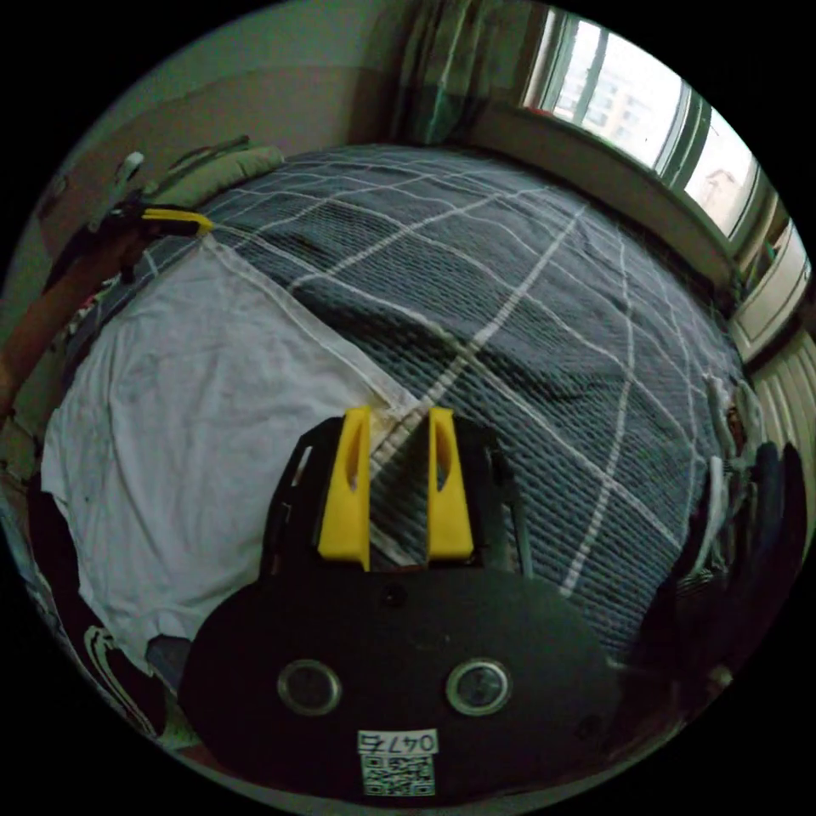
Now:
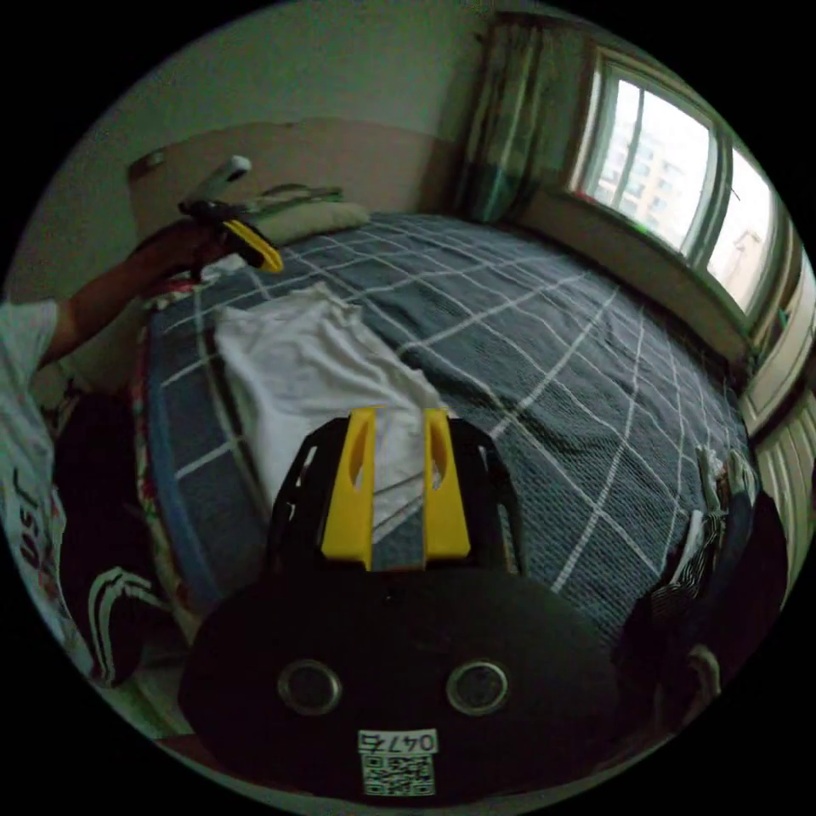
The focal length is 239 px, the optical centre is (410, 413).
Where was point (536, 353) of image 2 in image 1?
[497, 264]
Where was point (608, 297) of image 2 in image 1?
[578, 208]
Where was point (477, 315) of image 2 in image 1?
[409, 227]
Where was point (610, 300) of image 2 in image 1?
[581, 212]
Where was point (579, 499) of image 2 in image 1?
[581, 471]
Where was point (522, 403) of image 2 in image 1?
[481, 334]
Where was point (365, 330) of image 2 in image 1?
[249, 276]
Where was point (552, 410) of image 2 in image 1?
[529, 338]
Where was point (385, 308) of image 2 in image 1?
[281, 242]
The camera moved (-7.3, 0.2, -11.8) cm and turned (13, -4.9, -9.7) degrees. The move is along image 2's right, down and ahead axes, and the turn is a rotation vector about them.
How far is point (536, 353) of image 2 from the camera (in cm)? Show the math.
Match in image 1: (497, 264)
Lens distortion: too large to triangulate
Depth ≈ 44.4 cm
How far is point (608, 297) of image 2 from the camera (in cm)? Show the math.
Match in image 1: (578, 208)
Lens distortion: too large to triangulate
Depth ≈ 82.1 cm
